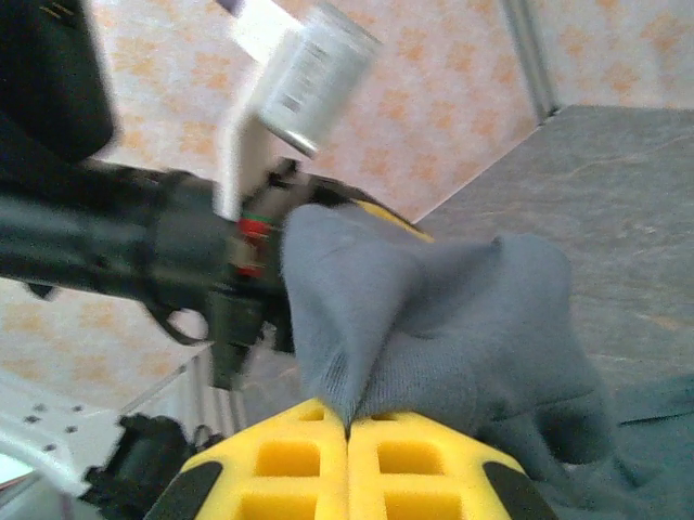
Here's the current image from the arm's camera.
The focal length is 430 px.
Question: From the camera's point of view, is the surface at x=406, y=431 or the surface at x=503, y=364 farther away?
Answer: The surface at x=503, y=364

Question: Guess how far the surface at x=325, y=469 is from the lens. (in inches)
Answer: 2.5 inches

Question: Check if the surface at x=152, y=178 is closer to camera than the surface at x=40, y=391. Return a boolean.
Answer: True

